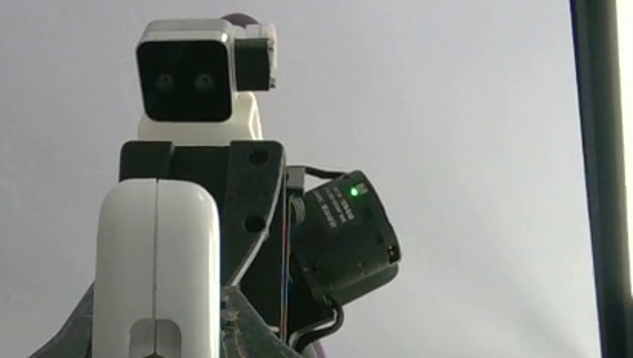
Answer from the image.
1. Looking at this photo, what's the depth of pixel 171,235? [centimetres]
8.8 centimetres
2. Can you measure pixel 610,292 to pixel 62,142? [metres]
2.640 metres
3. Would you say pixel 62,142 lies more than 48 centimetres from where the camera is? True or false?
true
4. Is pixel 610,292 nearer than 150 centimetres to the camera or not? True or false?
false
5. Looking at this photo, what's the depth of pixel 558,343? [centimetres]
103.3 centimetres
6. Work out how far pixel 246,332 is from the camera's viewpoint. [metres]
0.105 metres
